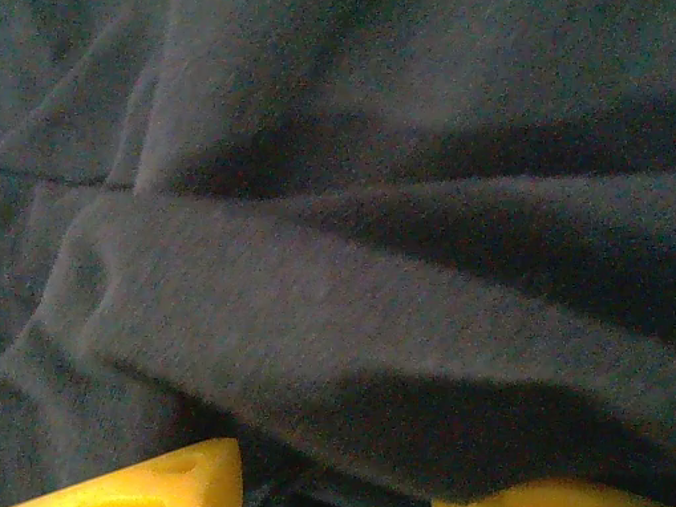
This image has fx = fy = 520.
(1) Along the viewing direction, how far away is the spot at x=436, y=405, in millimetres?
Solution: ~69mm
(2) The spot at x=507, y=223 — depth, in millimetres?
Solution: ~76mm
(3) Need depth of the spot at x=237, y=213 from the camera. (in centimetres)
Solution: ~8.6cm
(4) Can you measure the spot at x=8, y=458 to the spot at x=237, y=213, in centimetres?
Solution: ~7.7cm
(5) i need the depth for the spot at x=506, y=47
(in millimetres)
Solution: ~91mm
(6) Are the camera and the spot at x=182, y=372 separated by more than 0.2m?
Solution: No
